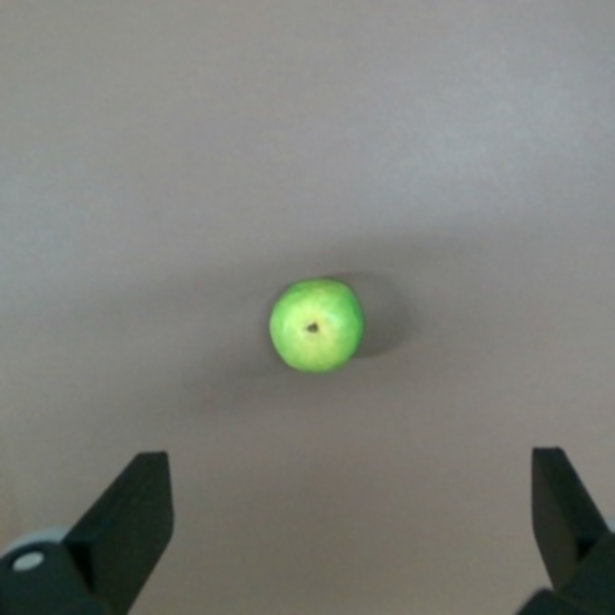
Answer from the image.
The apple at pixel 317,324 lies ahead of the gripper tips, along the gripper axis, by 0.327 m.
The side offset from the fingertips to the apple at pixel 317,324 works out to 0.046 m left.
